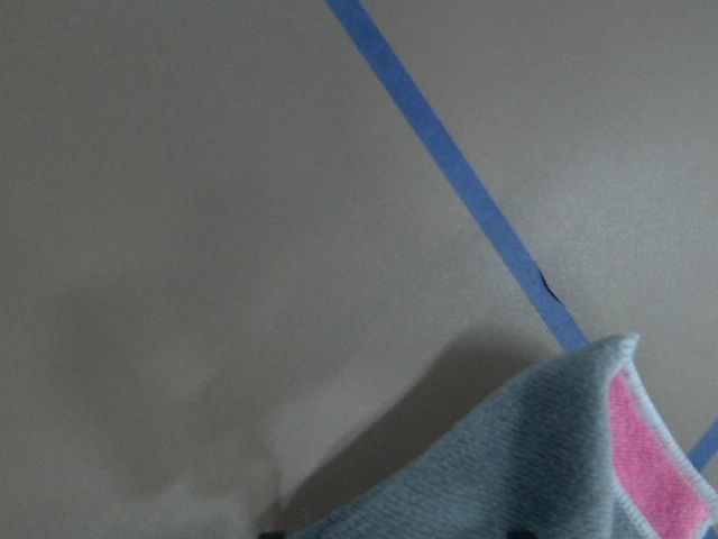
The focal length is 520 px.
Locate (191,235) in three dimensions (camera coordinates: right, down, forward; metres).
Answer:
(-0.051, -0.011, 0.160)

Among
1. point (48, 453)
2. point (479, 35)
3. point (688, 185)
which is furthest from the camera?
point (688, 185)

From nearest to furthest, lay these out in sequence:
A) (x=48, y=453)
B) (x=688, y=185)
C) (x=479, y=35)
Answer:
(x=48, y=453), (x=479, y=35), (x=688, y=185)

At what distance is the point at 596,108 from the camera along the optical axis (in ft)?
0.653

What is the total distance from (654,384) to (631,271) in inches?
1.81

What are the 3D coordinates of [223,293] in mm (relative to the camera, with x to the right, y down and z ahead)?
(-42, 7, 162)

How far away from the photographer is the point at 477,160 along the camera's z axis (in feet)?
0.609

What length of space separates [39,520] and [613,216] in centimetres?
21.7

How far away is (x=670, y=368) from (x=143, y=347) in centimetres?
19.6

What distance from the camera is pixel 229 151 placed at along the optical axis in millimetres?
163

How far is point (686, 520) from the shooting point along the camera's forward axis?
19.9cm

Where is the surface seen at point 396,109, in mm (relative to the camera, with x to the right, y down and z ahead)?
(13, -55, 178)

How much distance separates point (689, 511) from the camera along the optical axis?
0.199m

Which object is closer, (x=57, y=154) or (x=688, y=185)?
(x=57, y=154)

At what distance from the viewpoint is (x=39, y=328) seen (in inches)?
5.86

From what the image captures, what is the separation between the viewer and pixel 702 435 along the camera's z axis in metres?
0.211

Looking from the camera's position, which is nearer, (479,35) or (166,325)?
(166,325)

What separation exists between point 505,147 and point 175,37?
116 millimetres

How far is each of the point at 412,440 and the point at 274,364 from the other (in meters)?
0.055

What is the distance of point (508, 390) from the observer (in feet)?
0.566

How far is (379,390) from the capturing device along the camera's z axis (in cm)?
17.6

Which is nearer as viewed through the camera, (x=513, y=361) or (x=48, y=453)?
(x=48, y=453)

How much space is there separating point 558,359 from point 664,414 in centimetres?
6.9
